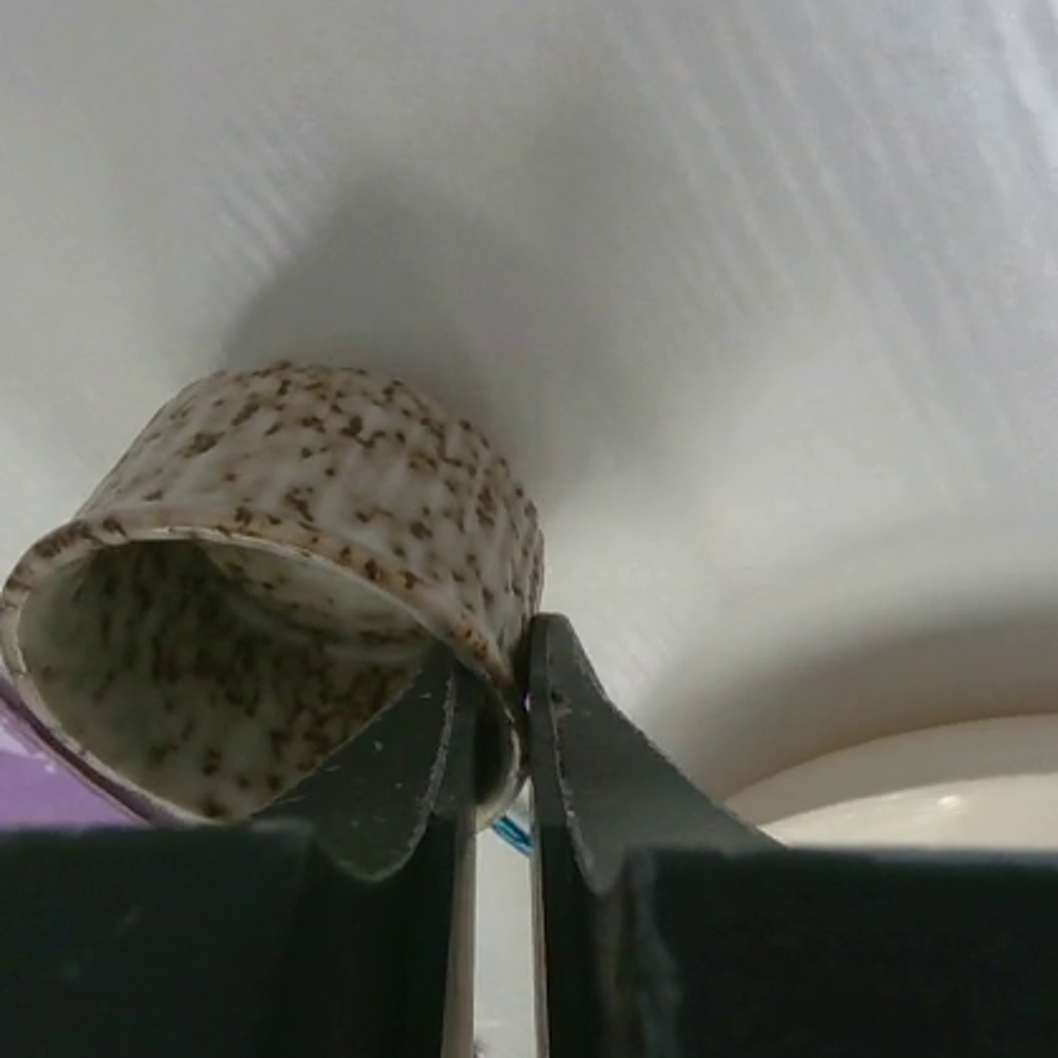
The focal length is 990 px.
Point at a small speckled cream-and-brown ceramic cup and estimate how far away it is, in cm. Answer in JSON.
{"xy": [301, 525], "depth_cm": 11.2}
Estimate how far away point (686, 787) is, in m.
0.09
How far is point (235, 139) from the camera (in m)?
0.13
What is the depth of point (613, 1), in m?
0.11
